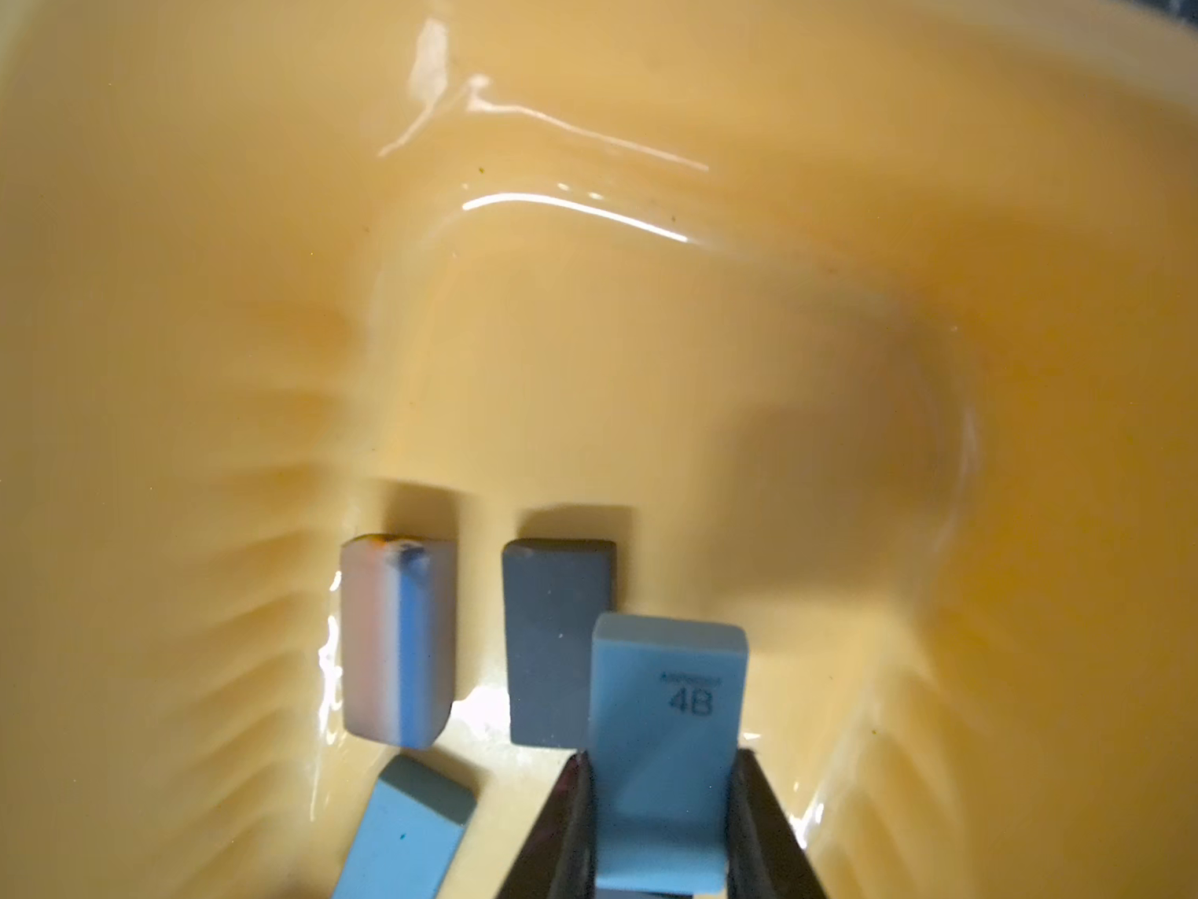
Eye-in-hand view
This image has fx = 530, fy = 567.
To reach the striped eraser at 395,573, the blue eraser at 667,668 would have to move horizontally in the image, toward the left.
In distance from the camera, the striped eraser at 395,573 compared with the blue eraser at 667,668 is farther.
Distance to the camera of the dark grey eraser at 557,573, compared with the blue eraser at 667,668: farther.
